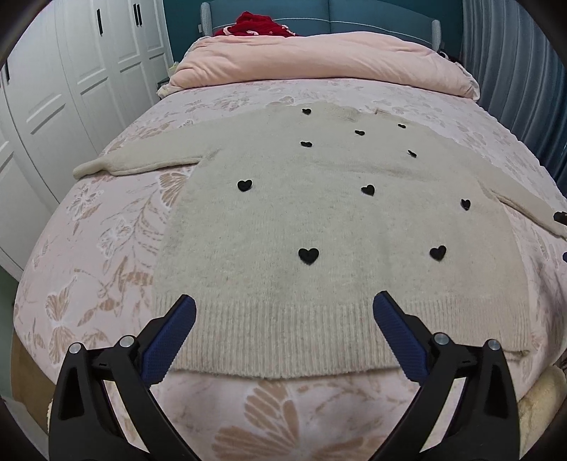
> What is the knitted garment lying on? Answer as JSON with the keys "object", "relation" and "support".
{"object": "knitted garment", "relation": "on", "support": "bed"}
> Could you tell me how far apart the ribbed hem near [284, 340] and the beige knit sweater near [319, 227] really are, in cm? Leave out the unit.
12.2
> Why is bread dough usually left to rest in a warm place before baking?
So the yeast makes it rise
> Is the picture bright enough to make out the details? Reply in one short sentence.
Yes, the scene is evenly lit and the details are clear.
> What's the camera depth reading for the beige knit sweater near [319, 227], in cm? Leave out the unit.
22.9
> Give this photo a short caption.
Heart-patterned sweater spread out flat
